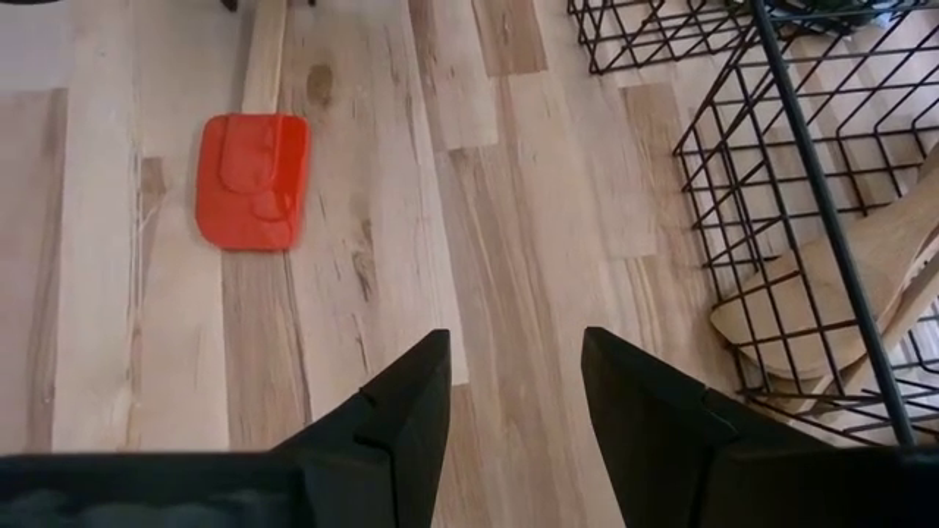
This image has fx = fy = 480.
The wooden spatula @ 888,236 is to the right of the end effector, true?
Yep.
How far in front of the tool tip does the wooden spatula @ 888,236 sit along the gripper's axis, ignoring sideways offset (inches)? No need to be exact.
6
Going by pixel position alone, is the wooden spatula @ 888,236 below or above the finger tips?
Above.
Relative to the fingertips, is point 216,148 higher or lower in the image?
Higher.
